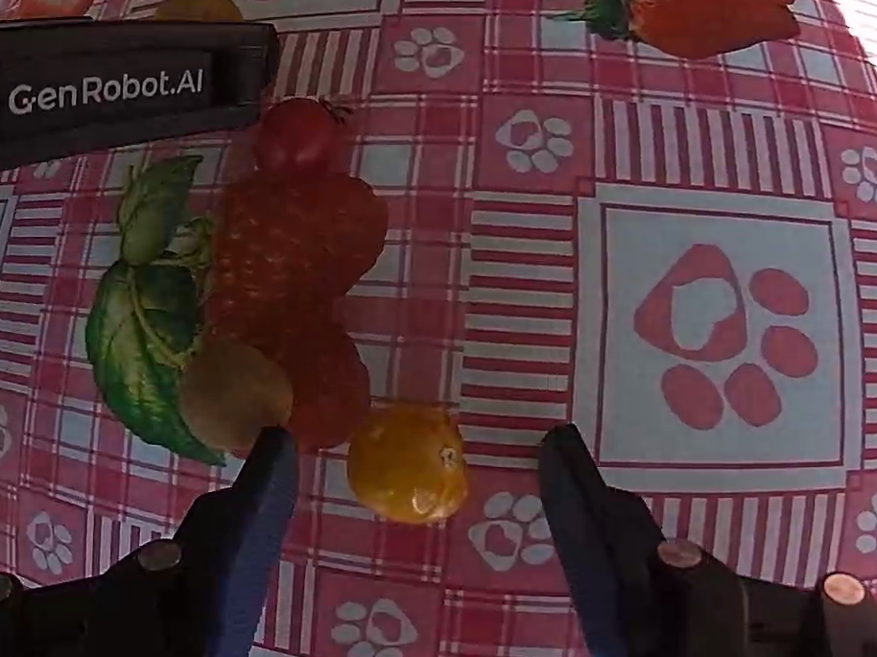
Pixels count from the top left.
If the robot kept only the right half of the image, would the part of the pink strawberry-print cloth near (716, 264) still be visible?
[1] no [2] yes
2
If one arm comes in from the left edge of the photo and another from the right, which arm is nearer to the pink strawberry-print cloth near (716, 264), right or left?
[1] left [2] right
2
